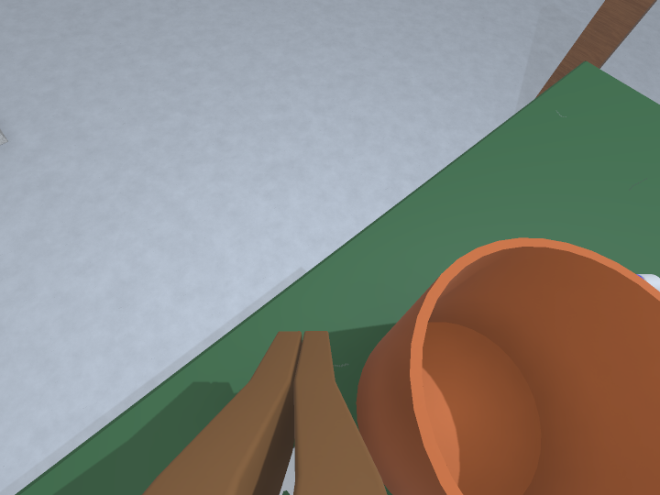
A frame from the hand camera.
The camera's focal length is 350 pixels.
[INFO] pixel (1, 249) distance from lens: 1.13 metres
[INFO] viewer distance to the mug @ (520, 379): 0.17 metres
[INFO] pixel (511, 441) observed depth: 0.15 metres
